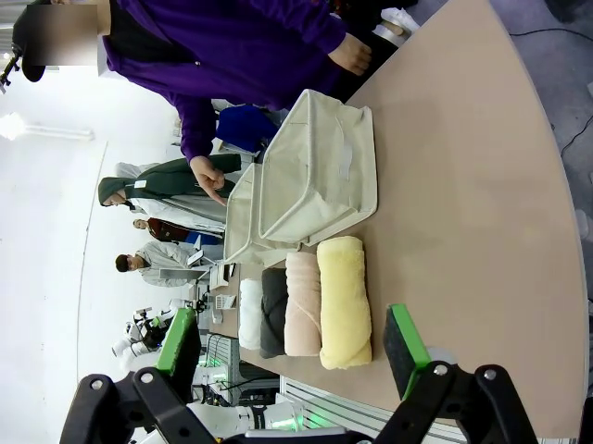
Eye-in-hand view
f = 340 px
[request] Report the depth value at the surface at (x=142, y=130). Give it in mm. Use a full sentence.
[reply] The surface at (x=142, y=130) sits 5108 mm from the camera.
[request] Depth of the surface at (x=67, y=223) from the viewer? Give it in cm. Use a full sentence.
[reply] Measured from the camera, the surface at (x=67, y=223) is 430.4 cm away.
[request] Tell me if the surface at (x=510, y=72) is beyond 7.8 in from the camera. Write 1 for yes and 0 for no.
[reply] 1
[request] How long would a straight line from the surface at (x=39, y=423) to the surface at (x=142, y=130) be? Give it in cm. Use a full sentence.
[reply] A string stretched from the surface at (x=39, y=423) to the surface at (x=142, y=130) would measure 496.0 cm.
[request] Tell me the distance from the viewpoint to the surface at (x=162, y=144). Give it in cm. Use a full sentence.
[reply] In this image, the depth of the surface at (x=162, y=144) is roughly 548.0 cm.
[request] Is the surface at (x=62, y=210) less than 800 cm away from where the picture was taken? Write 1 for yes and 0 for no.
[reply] 1
